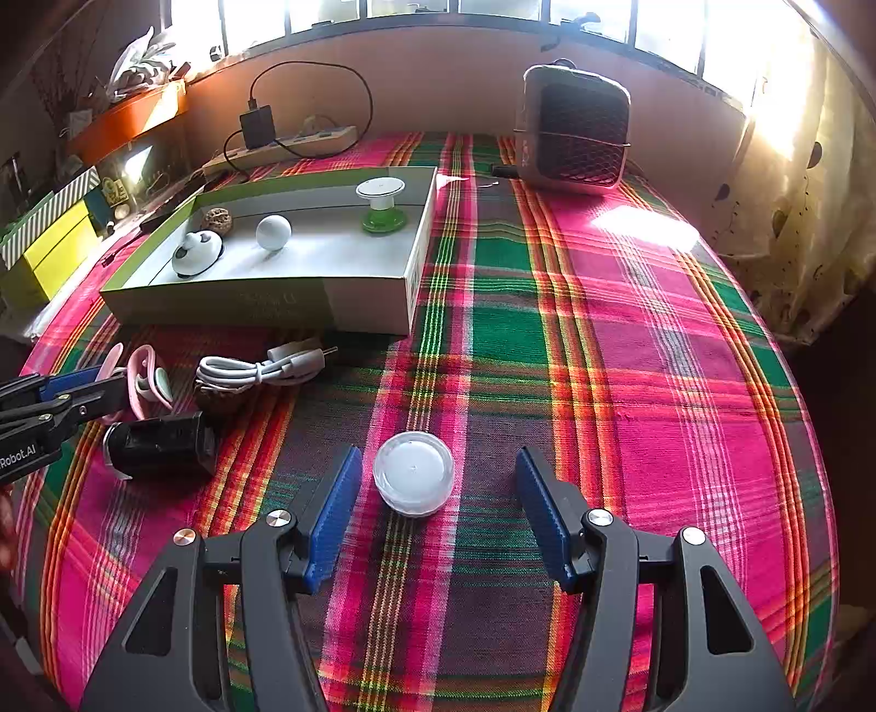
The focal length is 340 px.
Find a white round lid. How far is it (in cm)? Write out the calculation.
Pixel: (414, 474)
Opposite edges: (373, 474), (454, 474)
Apparent size = 454 - 373 = 81 px
Actual size: about 2.7 cm
Depth = focal length * actual size / apparent size = 340 * 2.7 / 81 = 11.3 cm
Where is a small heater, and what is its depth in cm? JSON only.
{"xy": [575, 129], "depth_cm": 23.1}
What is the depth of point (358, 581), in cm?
9.7
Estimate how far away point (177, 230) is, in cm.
22.6
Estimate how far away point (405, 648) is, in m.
0.08
